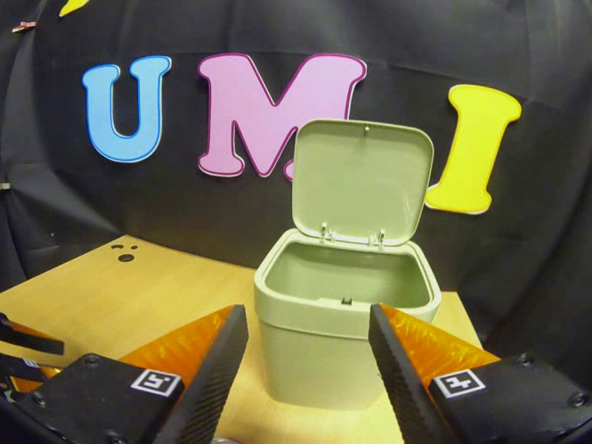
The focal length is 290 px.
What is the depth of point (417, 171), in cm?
37.6
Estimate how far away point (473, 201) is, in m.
0.538
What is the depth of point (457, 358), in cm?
8.1
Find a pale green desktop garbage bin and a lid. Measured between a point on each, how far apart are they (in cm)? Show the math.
Pale green desktop garbage bin: at (346, 263), depth ≈ 44.3 cm
Lid: at (362, 160), depth ≈ 38.7 cm
Difference across the image ≈ 17.8 cm
Depth difference = 44.3 - 38.7 = 5.6 cm
Total distance = sqrt(difference across the image^2 + depth difference^2) = sqrt(17.8^2 + 5.6^2) = 18.7 cm
